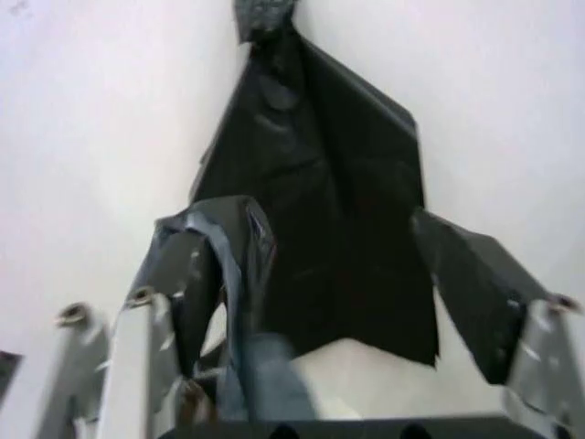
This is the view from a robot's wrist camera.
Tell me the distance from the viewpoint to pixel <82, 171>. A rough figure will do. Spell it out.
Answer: Forty-six centimetres.
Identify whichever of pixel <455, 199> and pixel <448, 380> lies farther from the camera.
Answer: Pixel <448, 380>.
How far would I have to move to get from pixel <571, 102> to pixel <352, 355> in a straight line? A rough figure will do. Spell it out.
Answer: Thirty-eight centimetres.
